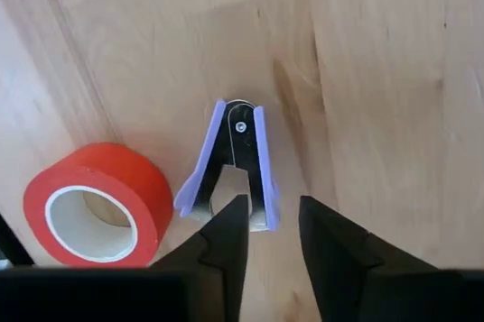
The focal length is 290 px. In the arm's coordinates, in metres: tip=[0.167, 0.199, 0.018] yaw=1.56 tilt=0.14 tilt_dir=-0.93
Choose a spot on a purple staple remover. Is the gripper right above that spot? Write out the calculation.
Purple staple remover: pixel (232, 161)
Going straight down, the gripper lands at: (278, 195)
Gap right in the image ~ -0.020 m
Gap up in the image ~ 0.011 m
Image right, in the arm's axes = (cos(yaw), sin(yaw)) = (cos(1.56), sin(1.56)) = (0.011, 1.000)
Image up, in the arm's axes = (-sin(yaw), cos(yaw)) = (-1.000, 0.011)
Move = gap right * image right + gap up * image up = -0.020 * (0.011, 1.000) + 0.011 * (-1.000, 0.011) = (-0.011, -0.020) m
Goal = tip + move = (0.167, 0.199) + (-0.011, -0.020) = (0.156, 0.179) m
Distance to move = sqrt((-0.011)**2 + (-0.020)**2) = 0.023 m
Lined up (within 0.02 m)? 0.023 >= 0.02, so no
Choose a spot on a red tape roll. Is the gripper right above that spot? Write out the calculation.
Red tape roll: pixel (97, 204)
Going straight down, the gripper lands at: (278, 195)
Gap right in the image ~ -0.094 m
Gap up in the image ~ -0.024 m
Image right, in the arm's axes = (cos(yaw), sin(yaw)) = (cos(1.56), sin(1.56)) = (0.011, 1.000)
Image up, in the arm's axes = (-sin(yaw), cos(yaw)) = (-1.000, 0.011)
Move = gap right * image right + gap up * image up = -0.094 * (0.011, 1.000) + (-0.024) * (-1.000, 0.011) = (0.023, -0.094) m
Goal = tip + move = (0.167, 0.199) + (0.023, -0.094) = (0.190, 0.105) m
Distance to move = sqrt(0.023**2 + (-0.094)**2) = 0.097 m
Lined up (within 0.02 m)? 0.097 >= 0.02, so no
